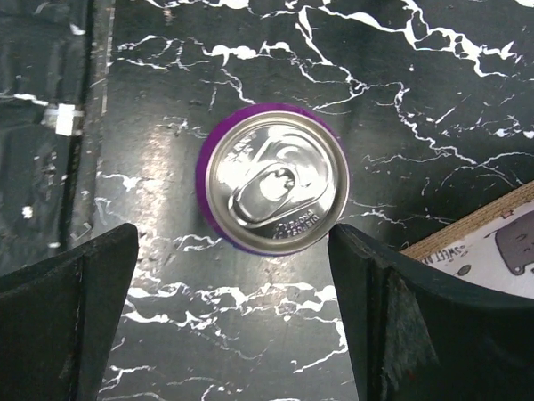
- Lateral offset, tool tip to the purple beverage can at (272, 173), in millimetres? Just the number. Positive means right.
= 16
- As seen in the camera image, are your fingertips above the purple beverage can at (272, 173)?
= no
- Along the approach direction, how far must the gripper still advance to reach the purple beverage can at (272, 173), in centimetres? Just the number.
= 0.6
